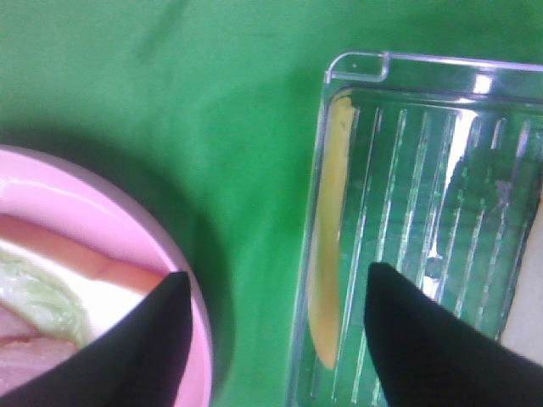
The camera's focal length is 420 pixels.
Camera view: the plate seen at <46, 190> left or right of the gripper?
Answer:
left
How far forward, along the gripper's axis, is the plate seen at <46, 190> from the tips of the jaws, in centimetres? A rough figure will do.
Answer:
10 cm
